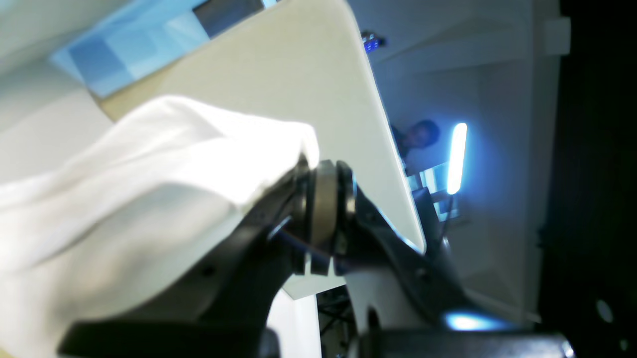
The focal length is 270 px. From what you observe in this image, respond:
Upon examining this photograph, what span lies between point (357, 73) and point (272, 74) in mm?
142

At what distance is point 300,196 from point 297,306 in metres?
0.81

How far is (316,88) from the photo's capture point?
0.46 m

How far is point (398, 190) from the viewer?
0.57 m

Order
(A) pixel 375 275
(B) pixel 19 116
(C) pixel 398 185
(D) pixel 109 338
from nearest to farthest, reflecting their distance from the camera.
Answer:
(D) pixel 109 338 < (A) pixel 375 275 < (B) pixel 19 116 < (C) pixel 398 185

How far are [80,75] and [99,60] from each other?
0.08 meters

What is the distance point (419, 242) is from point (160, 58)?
0.83 metres

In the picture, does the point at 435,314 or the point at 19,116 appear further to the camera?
the point at 19,116

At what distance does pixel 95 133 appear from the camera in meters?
0.44

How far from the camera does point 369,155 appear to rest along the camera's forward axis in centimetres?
52.4

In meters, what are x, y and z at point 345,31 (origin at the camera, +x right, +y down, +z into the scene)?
(0.033, -0.236, 0.423)

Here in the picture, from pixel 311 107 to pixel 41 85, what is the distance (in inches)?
15.98

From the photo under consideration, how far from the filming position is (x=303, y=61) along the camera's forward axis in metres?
0.44

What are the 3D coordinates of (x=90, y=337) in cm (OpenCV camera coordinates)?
(-3.5, 2.3, 4.0)

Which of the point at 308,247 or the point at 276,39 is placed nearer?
the point at 308,247

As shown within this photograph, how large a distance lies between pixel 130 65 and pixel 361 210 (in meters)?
0.73

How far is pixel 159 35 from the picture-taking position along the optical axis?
2.531ft

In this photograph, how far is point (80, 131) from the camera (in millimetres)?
421

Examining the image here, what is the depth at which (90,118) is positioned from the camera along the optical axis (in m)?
0.45

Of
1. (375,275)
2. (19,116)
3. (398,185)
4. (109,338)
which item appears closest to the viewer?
(109,338)

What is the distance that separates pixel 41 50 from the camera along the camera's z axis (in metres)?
0.39

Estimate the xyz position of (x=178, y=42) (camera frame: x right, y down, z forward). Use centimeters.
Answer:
(-46.6, -44.7, 86.1)

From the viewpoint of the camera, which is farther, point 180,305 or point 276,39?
point 276,39
